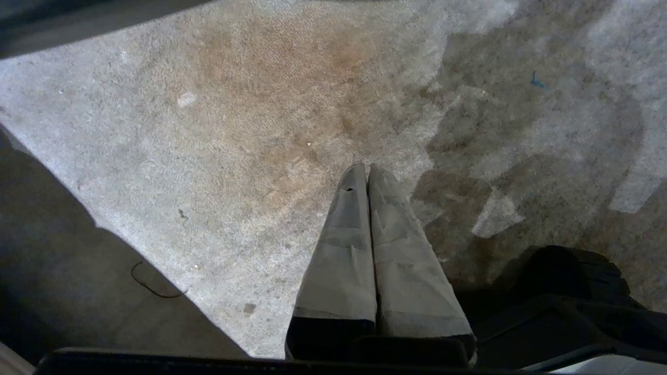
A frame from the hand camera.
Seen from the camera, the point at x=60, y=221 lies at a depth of 52 centimeters.
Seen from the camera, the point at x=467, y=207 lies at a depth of 49 centimeters.
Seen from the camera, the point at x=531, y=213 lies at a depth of 49 centimeters.
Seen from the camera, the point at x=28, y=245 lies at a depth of 53 centimeters.
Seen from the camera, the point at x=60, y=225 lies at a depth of 52 centimeters.
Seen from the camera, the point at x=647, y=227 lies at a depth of 50 centimeters.
